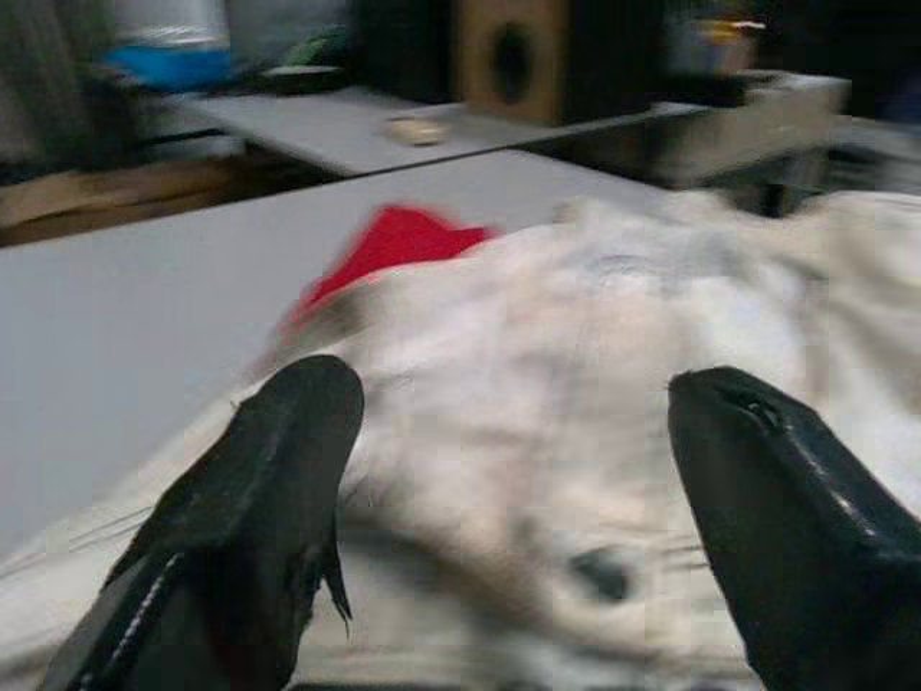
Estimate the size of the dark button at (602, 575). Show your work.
True span ~ 1.1 cm
Endpoints: (589, 583), (624, 565)
Apparent span = sqrt((624 - 589)**2 + (583 - 565)**2) = 39 px
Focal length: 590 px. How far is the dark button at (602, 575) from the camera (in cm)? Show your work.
Distance = focal length * true span / apparent span = 590 * 1.1 / 39 = 16.6 cm
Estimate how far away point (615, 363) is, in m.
0.21
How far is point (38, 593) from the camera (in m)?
0.15
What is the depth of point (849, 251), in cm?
31.4
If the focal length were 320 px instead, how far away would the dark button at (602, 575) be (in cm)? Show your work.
Distance = focal length * true span / apparent span = 320 * 1.1 / 39 = 9.0 cm
